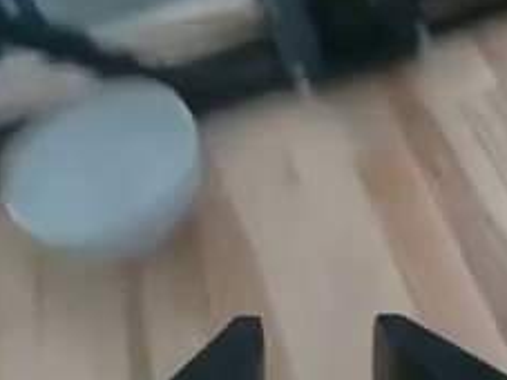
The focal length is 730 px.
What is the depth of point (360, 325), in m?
0.47
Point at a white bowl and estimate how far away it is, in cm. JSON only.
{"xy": [99, 171], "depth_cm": 56.1}
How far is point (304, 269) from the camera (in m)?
0.51
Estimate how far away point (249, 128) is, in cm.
61.6
